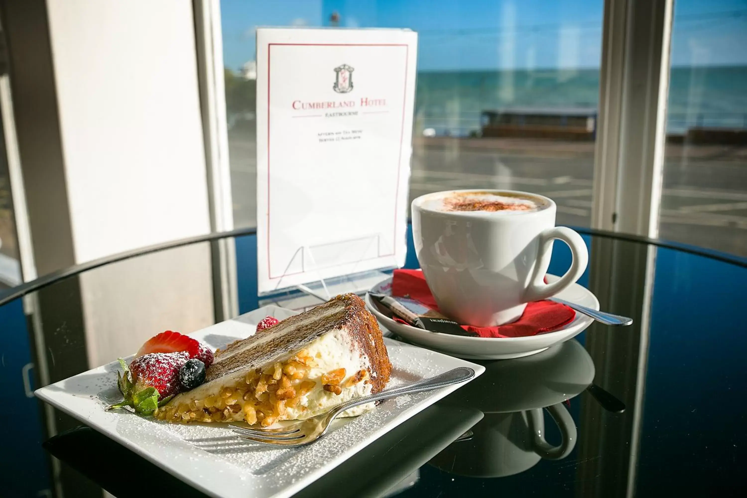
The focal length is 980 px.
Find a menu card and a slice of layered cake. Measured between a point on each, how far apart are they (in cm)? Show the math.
Menu card: pixel (331, 151), depth ≈ 81.9 cm
Slice of layered cake: pixel (291, 368), depth ≈ 58.8 cm
Difference across the image ≈ 15.4 cm
Depth difference = 81.9 - 58.8 = 23.1 cm
Distance = sqrt(difference across the image^2 + depth difference^2) = sqrt(15.4^2 + 23.1^2) = 27.8 cm
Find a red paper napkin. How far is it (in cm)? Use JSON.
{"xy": [515, 329], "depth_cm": 70.4}
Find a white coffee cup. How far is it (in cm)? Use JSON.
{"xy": [490, 254], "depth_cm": 69.5}
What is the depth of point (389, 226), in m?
0.880
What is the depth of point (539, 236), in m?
0.705
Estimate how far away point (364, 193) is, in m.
0.854
